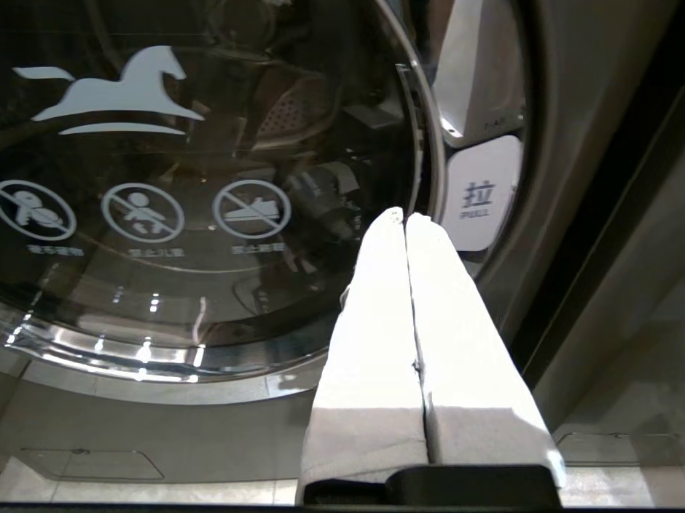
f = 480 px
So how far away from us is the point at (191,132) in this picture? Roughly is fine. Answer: 299 mm
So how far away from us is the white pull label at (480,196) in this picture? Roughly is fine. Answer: 330 mm
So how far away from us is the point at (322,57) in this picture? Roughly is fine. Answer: 264 mm
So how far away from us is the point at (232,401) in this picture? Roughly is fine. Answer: 507 mm
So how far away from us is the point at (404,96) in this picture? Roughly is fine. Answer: 279 mm
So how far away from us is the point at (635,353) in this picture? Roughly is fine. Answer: 483 mm
